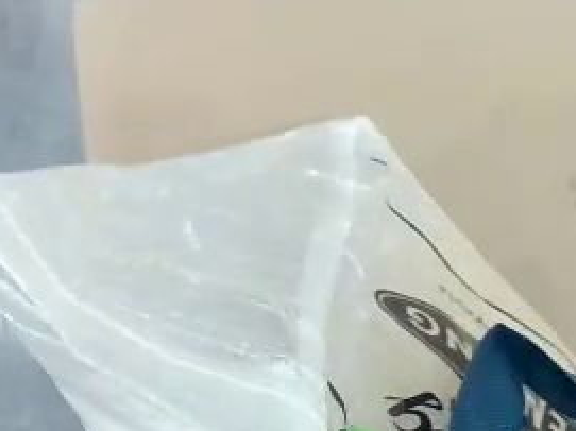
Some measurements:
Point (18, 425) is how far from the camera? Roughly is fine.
154 cm
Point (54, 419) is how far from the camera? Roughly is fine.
153 cm
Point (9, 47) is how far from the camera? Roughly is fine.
154 cm
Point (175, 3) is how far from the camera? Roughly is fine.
51 cm
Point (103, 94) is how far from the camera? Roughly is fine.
52 cm
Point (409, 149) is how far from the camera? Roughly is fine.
49 cm
